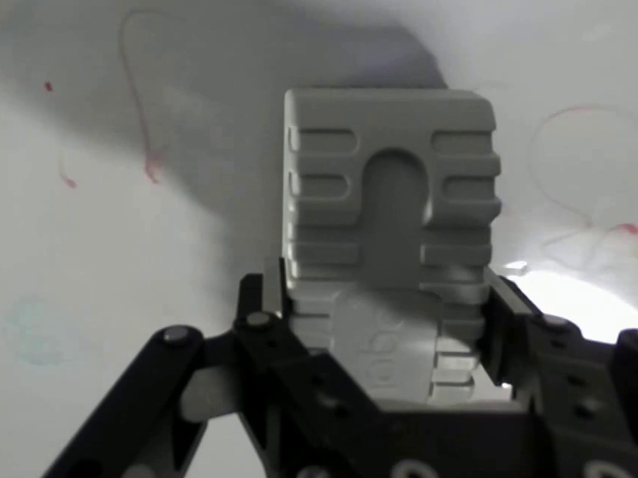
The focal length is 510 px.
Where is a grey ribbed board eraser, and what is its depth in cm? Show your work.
Location: (392, 161)
Endpoints: (283, 245), (490, 247)
Apparent size = √((490 − 283)² + (247 − 245)²) = 207 px
Real size ≈ 5.6 cm
Distance = focal length × real size / apparent size = 510 × 5.6 / 207 = 13.8 cm
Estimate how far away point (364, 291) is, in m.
0.141
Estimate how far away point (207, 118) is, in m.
0.165
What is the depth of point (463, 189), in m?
0.136
